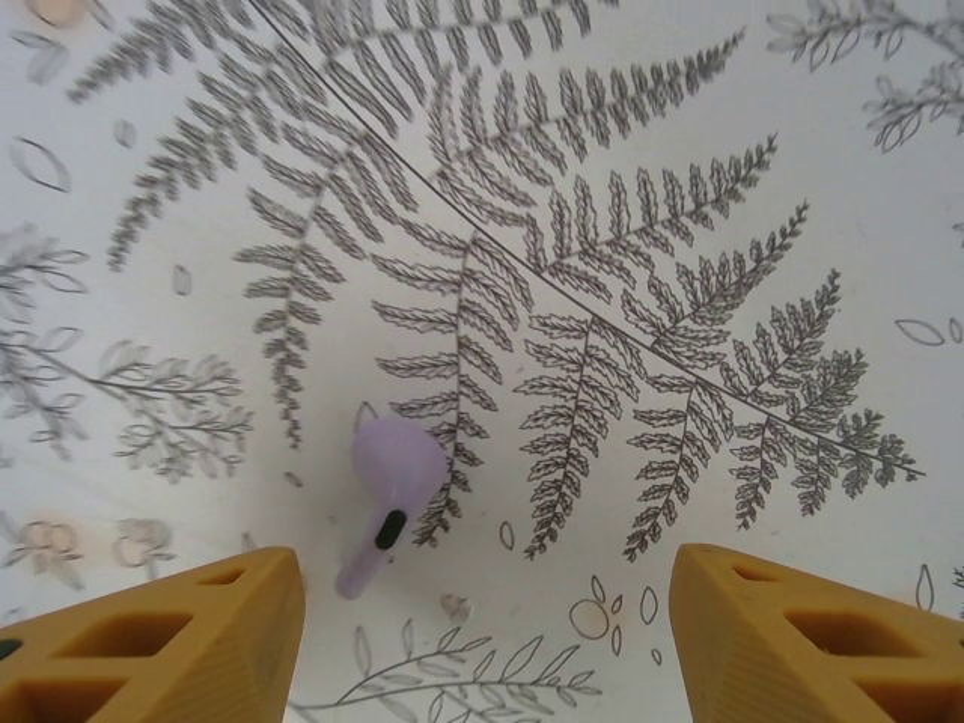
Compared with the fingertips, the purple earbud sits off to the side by 1.5cm left.
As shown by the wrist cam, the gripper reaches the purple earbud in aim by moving up.
